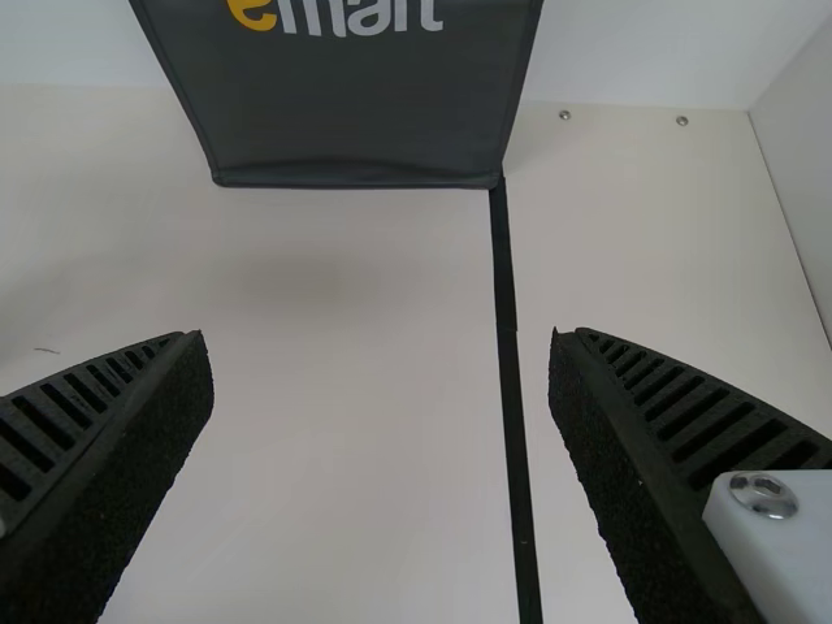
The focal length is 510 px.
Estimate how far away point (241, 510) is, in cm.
39.6
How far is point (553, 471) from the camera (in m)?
0.420
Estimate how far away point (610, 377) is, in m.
0.093
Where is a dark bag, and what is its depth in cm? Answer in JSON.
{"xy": [342, 94], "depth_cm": 41.7}
